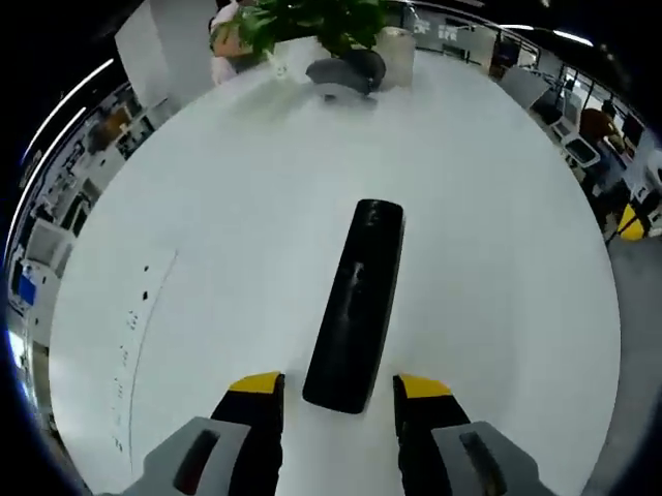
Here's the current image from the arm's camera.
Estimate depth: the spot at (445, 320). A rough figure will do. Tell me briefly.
About 14 centimeters.

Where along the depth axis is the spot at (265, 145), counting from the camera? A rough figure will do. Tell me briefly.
I'd estimate 24 centimeters.

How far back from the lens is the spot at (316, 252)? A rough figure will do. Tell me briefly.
About 17 centimeters from the camera.

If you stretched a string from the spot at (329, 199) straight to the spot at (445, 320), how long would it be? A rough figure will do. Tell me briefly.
Approximately 14 centimeters.

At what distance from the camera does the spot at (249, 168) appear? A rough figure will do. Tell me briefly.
It's 22 centimeters away.

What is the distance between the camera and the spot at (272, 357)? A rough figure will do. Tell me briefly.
I'd say 13 centimeters.

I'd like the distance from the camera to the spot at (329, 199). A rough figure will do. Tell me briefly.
Depth: 19 centimeters.

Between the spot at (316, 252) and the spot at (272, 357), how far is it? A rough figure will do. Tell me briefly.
approx 8 centimeters

